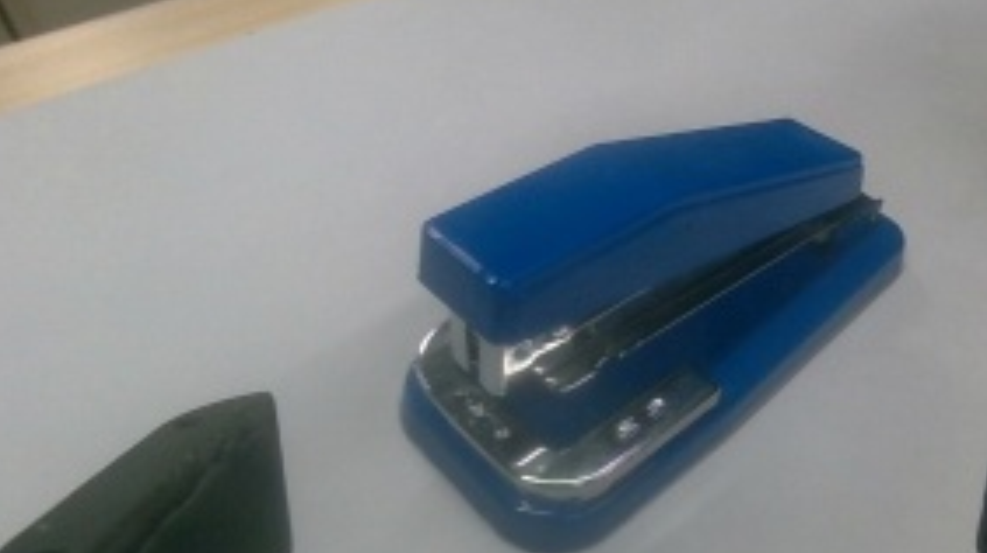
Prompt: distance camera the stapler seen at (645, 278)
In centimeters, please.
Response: About 14.0 cm from the camera.

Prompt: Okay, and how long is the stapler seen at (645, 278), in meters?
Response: Maybe 0.114 m.

